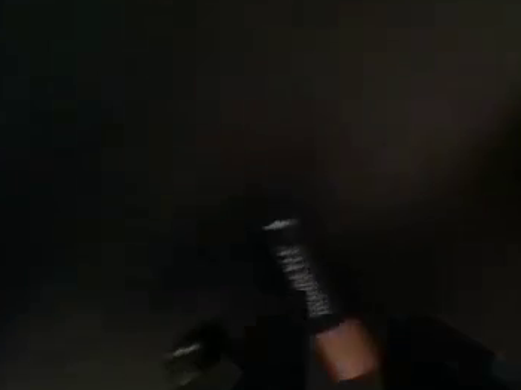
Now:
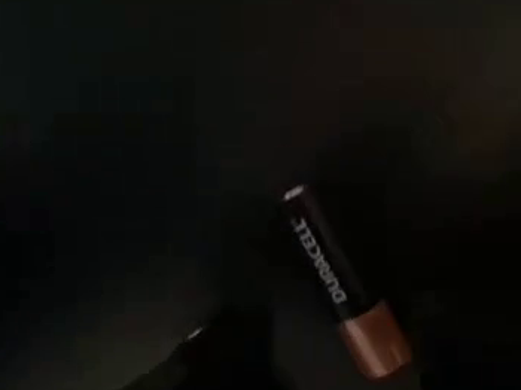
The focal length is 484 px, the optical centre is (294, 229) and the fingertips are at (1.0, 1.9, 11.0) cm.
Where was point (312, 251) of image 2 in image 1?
[298, 272]
